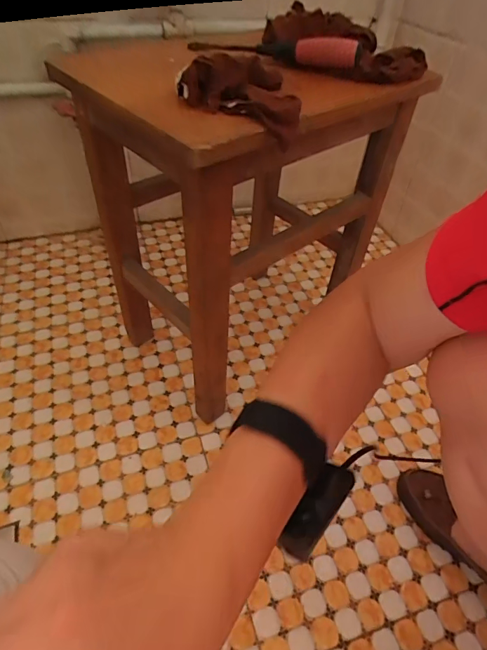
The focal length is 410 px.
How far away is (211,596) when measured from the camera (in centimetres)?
19.4

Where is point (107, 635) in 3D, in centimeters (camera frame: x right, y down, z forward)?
(-5.3, 12.1, 16.0)

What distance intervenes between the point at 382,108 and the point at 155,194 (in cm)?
31.2

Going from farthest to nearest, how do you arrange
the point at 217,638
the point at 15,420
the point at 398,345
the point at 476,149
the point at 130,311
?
the point at 476,149
the point at 130,311
the point at 15,420
the point at 398,345
the point at 217,638

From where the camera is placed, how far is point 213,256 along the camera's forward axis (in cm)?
41.1

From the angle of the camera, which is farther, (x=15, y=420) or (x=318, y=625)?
(x=15, y=420)

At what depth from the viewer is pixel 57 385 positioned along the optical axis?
685mm

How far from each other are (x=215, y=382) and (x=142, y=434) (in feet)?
0.49

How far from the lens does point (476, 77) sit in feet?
2.46

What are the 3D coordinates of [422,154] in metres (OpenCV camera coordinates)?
(0.351, -0.333, 0.807)

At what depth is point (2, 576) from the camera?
0.23m

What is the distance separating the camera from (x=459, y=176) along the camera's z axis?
896 millimetres

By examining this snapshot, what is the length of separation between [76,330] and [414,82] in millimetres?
649

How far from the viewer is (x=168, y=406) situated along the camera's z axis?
669 millimetres

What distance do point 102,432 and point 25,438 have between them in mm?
113

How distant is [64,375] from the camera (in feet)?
2.29

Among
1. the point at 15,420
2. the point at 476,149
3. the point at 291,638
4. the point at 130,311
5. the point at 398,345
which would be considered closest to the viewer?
the point at 398,345

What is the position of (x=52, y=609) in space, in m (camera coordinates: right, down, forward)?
(-0.075, 0.112, 0.162)

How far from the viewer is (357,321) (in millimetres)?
299

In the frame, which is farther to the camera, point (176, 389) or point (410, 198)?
point (410, 198)

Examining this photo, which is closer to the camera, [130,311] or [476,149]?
[130,311]

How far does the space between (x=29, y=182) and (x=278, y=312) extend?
0.57m

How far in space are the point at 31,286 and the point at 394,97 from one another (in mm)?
731
